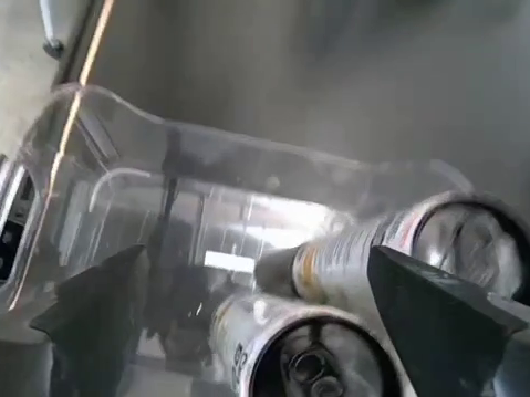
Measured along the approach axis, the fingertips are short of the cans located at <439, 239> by 1.2 inches.
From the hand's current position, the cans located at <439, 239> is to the right.
